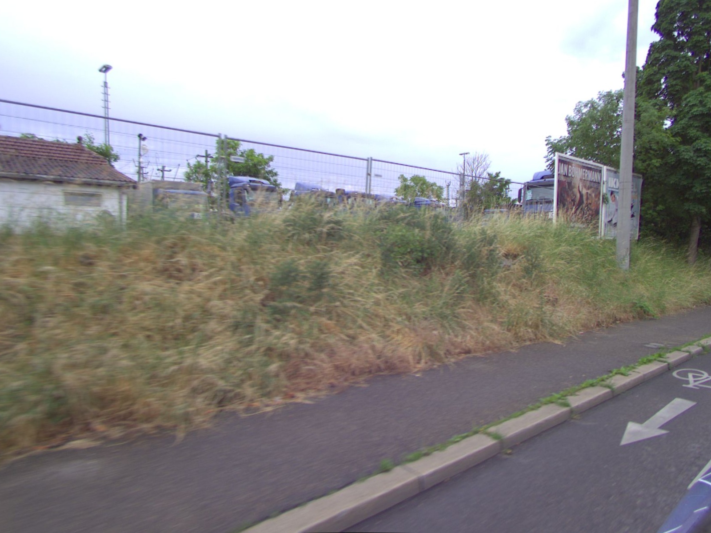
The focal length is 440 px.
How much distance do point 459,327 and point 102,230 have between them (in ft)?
17.3

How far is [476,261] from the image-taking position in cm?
838

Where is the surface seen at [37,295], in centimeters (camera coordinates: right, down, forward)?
(-322, 28, 449)

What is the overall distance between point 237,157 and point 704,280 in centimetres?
1579

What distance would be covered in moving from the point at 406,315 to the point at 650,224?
60.8 feet

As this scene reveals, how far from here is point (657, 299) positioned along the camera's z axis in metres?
12.0

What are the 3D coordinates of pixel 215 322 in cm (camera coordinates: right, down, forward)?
(-156, 60, 496)

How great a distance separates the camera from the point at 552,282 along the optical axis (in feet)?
36.5

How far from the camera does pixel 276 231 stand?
7801 mm

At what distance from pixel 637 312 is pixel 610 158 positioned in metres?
10.9

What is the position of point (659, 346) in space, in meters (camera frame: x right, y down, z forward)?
(5.02, 1.27, 7.27)

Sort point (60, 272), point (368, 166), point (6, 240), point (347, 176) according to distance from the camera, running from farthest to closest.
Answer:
point (368, 166), point (347, 176), point (6, 240), point (60, 272)

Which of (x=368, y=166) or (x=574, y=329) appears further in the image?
(x=368, y=166)

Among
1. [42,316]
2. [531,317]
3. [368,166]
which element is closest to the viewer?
[42,316]

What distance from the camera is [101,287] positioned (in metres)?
4.86

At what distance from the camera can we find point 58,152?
20890 mm

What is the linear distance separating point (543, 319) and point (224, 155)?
627 cm

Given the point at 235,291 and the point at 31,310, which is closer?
the point at 31,310

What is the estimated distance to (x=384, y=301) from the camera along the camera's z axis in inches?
266

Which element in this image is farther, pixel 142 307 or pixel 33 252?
pixel 33 252

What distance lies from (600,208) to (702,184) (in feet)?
13.4

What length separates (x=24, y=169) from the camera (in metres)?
16.5

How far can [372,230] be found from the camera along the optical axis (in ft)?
29.7
